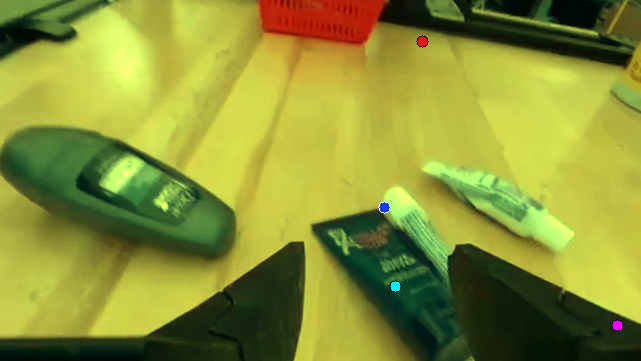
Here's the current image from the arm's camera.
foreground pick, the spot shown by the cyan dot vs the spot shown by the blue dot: The spot shown by the cyan dot
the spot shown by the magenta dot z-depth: 0.06 meters
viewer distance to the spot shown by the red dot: 0.52 meters
